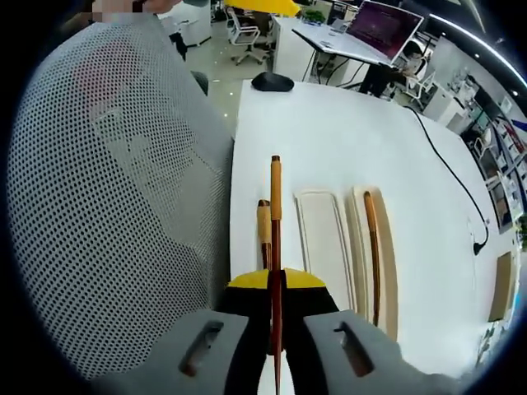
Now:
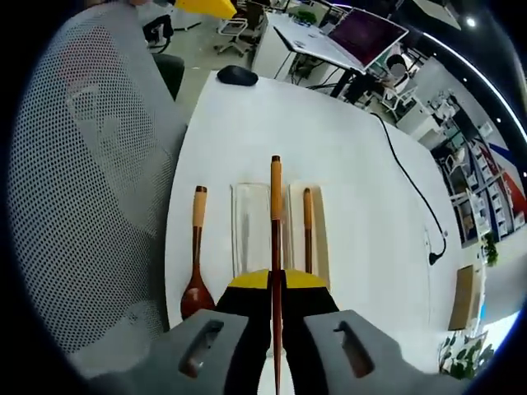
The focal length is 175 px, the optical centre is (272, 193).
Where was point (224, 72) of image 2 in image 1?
[258, 80]
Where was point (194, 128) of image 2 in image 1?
[243, 140]
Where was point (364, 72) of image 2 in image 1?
[392, 66]
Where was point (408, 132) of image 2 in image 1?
[436, 119]
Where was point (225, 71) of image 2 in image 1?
[258, 78]
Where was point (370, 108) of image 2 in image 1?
[396, 99]
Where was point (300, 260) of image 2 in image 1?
[369, 264]
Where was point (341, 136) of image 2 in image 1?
[384, 134]
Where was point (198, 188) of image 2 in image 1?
[261, 202]
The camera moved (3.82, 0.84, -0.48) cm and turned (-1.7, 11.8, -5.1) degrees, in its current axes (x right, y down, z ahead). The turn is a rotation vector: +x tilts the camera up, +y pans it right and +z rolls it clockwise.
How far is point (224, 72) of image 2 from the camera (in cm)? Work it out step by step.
Same point in image 1: (258, 80)
Lens distortion: too large to triangulate
Depth by eye ≈ 33.1 cm
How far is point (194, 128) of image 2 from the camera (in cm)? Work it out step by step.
Same point in image 1: (243, 140)
Lens distortion: too large to triangulate
Depth by eye ≈ 26.3 cm
